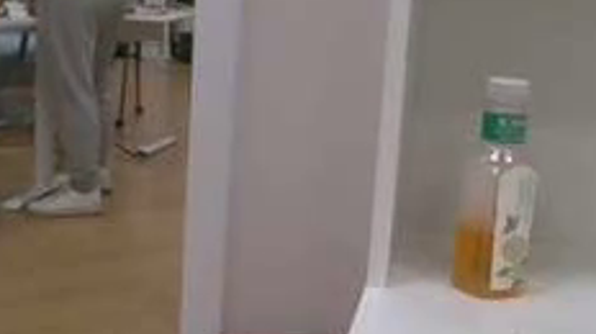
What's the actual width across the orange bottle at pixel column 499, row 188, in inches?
Something like 2.6 inches.
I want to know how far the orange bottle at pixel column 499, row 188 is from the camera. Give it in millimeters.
The camera is 912 millimeters from the orange bottle at pixel column 499, row 188.
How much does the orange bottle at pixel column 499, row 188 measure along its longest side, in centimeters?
Around 20.3 centimeters, longest side.
